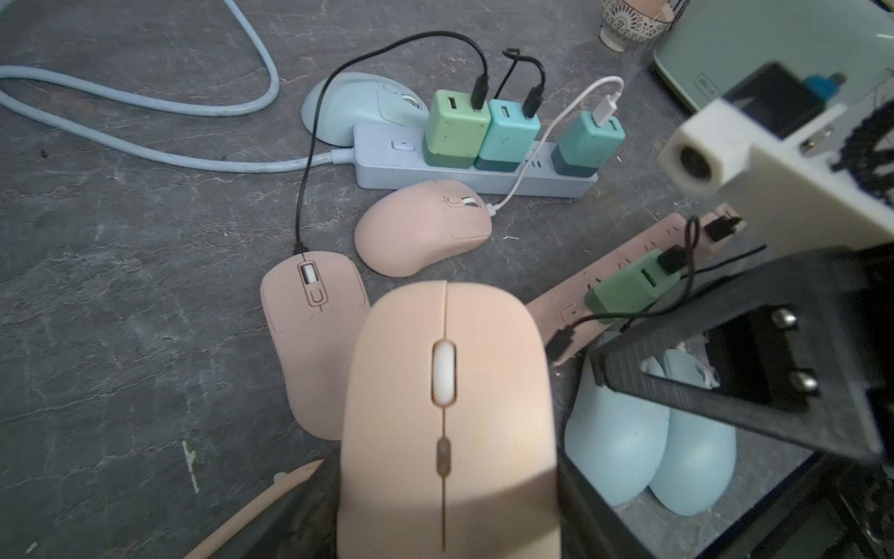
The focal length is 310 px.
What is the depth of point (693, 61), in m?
0.441
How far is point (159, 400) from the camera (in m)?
0.169
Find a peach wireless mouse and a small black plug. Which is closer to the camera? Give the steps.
Peach wireless mouse: at (448, 487), depth ~ 7.4 cm
Small black plug: at (535, 98), depth ~ 22.5 cm
Compare the depths: 7.4 < 22.5
Closer: peach wireless mouse
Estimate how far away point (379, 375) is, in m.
0.083
